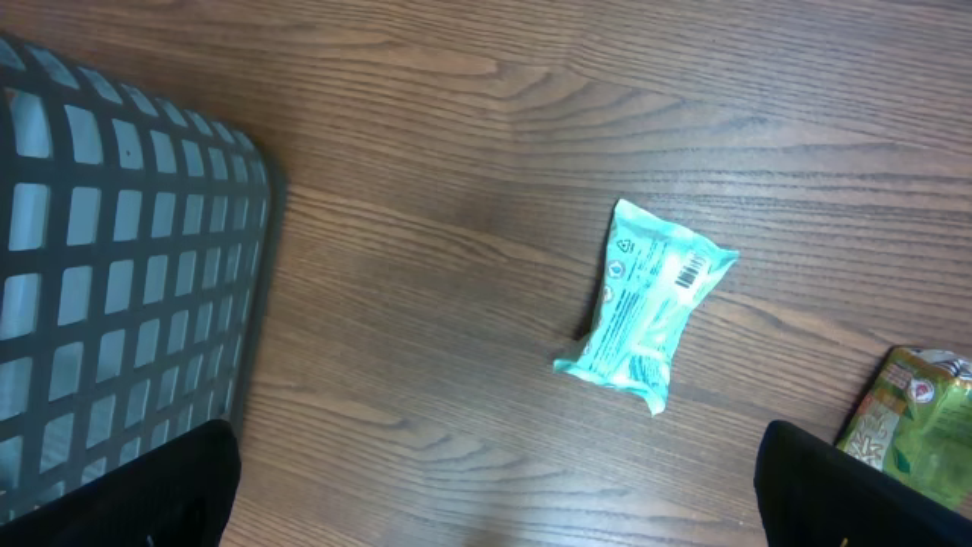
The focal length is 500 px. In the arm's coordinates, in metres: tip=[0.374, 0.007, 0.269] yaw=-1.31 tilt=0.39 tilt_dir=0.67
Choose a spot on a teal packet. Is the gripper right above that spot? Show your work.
Teal packet: at (665, 265)
Where the gripper would land: (547, 285)
Error right in the picture ~ 0.079 m
Error up in the picture ~ 0.019 m
Picture right, in the arm's axes = (cos(yaw), sin(yaw)) = (cos(-1.31), sin(-1.31)) = (0.258, -0.966)
Picture up, in the arm's axes = (-sin(yaw), cos(yaw)) = (0.966, 0.258)
Move = error right * picture right + error up * picture up = 0.079 * (0.258, -0.966) + 0.019 * (0.966, 0.258) = (0.039, -0.071) m
Target = tip + move = (0.374, 0.007) + (0.039, -0.071) = (0.413, -0.064) m
Length of the move = sqrt(0.039**2 + (-0.071)**2) = 0.081 m
Lined up (within 0.02 m)? 0.081 >= 0.02, so no
